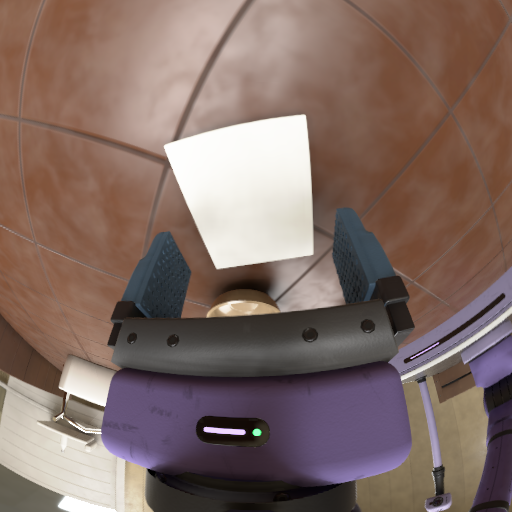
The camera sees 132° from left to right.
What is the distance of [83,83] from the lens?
0.080 metres

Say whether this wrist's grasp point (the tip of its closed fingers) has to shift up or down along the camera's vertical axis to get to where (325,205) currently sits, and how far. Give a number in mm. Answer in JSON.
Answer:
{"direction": "up", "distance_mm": 31}

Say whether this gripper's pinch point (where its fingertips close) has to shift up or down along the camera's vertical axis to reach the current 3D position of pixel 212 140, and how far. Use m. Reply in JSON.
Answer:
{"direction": "up", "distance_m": 0.063}

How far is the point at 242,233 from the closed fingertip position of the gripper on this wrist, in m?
0.045

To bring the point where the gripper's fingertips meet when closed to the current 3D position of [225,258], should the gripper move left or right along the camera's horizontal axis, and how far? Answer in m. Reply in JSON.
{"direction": "left", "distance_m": 0.026}

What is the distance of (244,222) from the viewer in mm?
166

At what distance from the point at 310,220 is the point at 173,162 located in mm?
108

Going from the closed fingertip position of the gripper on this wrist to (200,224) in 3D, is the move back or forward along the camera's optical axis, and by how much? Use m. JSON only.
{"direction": "forward", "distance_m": 0.035}

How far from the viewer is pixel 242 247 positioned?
18.5 cm

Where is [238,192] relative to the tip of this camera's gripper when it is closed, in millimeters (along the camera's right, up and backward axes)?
(-11, 36, -16)

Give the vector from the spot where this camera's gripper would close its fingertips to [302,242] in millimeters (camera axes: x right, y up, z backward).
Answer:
(40, 4, -51)

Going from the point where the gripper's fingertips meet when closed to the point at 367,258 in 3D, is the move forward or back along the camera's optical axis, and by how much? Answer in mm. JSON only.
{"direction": "back", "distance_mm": 48}

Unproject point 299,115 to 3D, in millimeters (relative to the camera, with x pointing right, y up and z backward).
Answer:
(26, 83, -110)

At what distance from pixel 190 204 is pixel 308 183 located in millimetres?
85

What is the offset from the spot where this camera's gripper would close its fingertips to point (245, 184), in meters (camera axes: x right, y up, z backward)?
(-0.006, 0.041, -0.012)

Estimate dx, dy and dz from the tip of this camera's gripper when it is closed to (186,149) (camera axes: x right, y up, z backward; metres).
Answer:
(-0.043, 0.059, 0.008)

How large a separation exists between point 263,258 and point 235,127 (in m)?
0.113

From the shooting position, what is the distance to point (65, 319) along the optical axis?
30.8 cm

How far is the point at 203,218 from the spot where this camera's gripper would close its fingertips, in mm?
54

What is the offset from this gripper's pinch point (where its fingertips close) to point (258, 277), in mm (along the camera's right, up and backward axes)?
(3, -29, -87)
